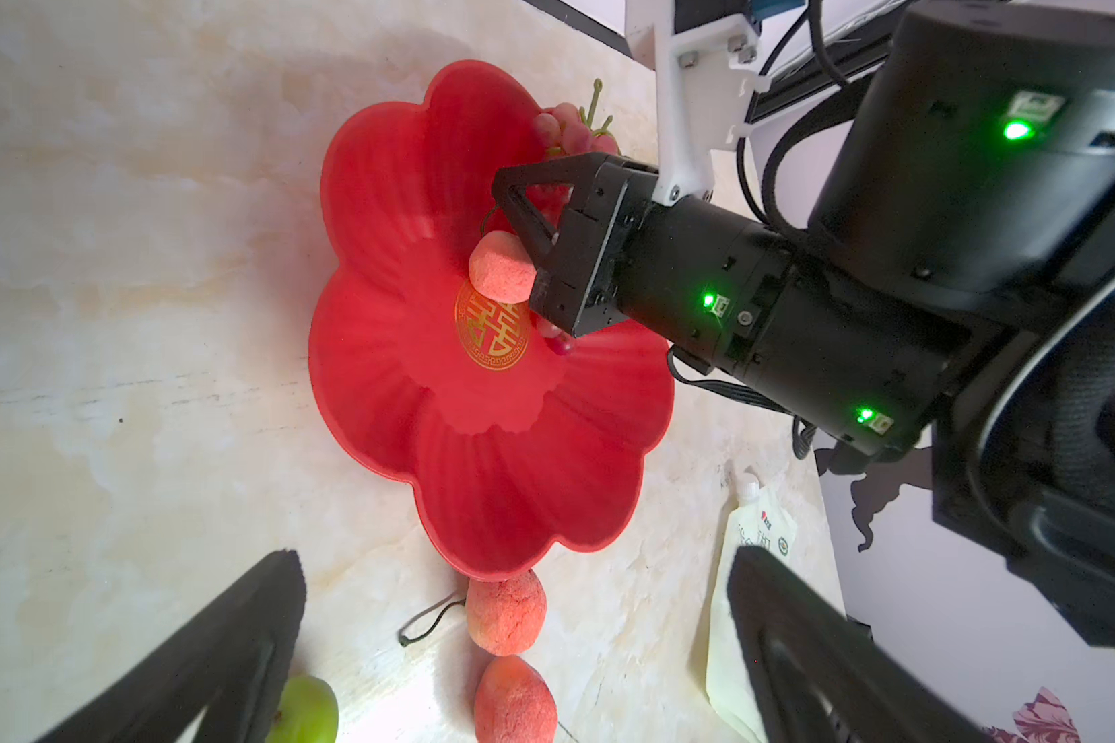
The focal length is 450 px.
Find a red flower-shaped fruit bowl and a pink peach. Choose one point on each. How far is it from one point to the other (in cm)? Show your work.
Red flower-shaped fruit bowl: at (489, 481), depth ~ 24.5 cm
Pink peach: at (501, 266), depth ~ 24.9 cm
Difference across the image ~ 11.0 cm
Depth difference = 24.9 - 24.5 = 0.4 cm
Total distance = sqrt(difference across the image**2 + depth difference**2) = sqrt(11.0**2 + 0.4**2) = 11.0 cm
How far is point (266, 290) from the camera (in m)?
0.204
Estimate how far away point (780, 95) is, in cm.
66.5
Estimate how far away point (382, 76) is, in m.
0.263
